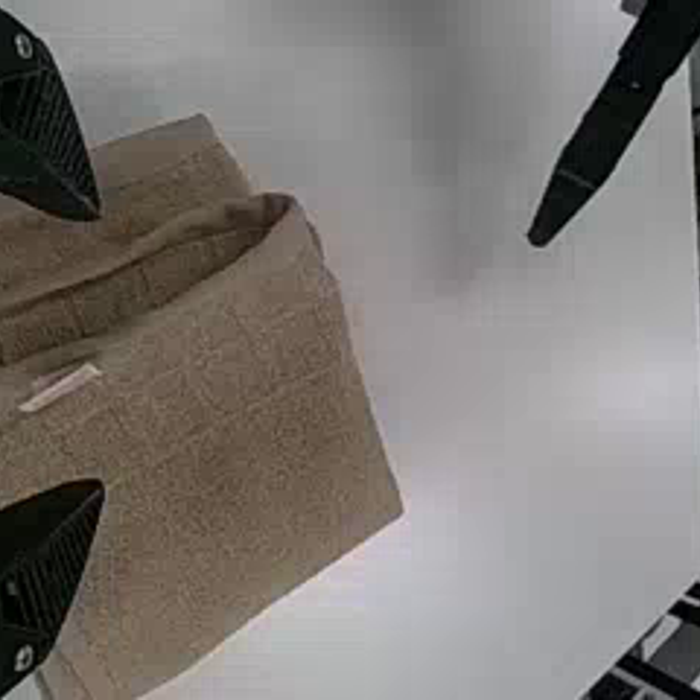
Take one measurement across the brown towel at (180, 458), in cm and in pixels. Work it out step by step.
Actual size ≈ 19.1 cm
Opposite edges: (39, 226), (268, 603)
Size in the image = √((268 - 39)² + (603 - 226)²) = 441 px
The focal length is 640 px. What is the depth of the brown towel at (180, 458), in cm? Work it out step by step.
Distance = focal length · actual size / size in the image = 640 · 19.1 / 441 = 27.7 cm
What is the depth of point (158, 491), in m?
0.26
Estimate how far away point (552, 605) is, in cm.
49.9
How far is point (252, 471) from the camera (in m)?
0.28
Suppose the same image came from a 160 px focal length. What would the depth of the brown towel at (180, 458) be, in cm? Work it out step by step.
Distance = focal length · actual size / size in the image = 160 · 19.1 / 441 = 6.9 cm
